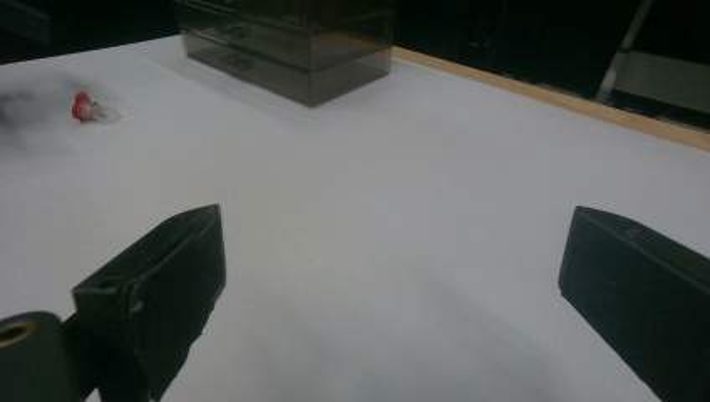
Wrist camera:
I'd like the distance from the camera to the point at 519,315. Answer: Depth: 18.0 cm.
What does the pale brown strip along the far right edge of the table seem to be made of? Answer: It seems to be made of wood.
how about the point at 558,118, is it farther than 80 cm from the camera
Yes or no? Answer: No
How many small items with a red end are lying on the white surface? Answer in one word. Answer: One
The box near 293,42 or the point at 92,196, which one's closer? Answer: That's the point at 92,196.
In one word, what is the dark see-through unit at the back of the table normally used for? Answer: Storage
